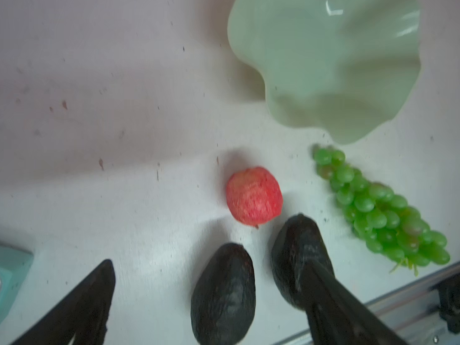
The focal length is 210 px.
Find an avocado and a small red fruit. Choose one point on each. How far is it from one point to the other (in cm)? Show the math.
Avocado: pixel (224, 299), depth ≈ 18.7 cm
Small red fruit: pixel (253, 193), depth ≈ 19.4 cm
Offset across the image ≈ 9.1 cm
Depth offset = 19.4 − 18.7 = 0.7 cm
Straight-line distance = √(offset across the image² + depth offset²) = √(9.1² + 0.7²) = 9.1 cm
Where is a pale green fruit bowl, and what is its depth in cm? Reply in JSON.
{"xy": [322, 28], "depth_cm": 27.1}
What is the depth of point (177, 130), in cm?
23.1
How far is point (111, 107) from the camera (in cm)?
21.5
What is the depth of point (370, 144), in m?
0.293
